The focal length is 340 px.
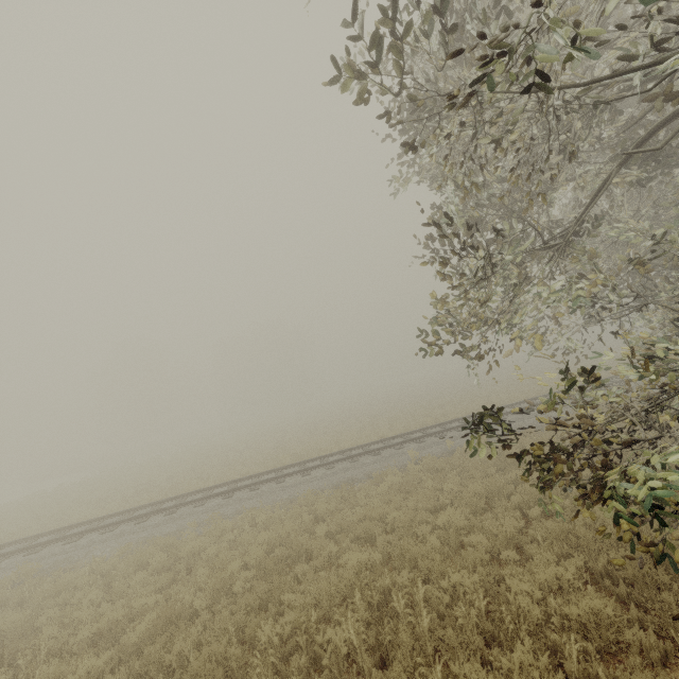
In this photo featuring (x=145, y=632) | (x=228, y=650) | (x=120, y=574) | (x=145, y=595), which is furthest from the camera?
(x=120, y=574)

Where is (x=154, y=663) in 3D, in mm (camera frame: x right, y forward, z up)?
(-3172, 5816, -5553)

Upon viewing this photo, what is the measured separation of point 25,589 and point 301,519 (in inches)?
318

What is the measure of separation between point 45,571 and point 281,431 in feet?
73.4

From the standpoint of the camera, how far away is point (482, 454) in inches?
197

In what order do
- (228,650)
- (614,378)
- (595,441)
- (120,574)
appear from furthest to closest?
(614,378) > (120,574) > (228,650) > (595,441)

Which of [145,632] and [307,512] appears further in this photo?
[307,512]

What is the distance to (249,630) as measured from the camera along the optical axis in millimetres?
5773

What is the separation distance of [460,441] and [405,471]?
139 inches

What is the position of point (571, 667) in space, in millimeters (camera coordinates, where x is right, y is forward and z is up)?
(2891, 4234, -4095)

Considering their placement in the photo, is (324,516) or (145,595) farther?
(324,516)

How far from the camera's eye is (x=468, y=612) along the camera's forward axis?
16.5 ft

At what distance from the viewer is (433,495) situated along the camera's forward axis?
34.6ft

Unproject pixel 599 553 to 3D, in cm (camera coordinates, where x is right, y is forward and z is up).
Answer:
(461, 601, -379)

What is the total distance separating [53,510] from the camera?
65.7ft

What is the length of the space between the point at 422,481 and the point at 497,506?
3041 millimetres

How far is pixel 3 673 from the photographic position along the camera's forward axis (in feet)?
21.4

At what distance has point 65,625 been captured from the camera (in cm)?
766

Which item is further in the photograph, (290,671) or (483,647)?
(290,671)

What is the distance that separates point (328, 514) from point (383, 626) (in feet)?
19.4

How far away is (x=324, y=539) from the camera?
28.2 feet
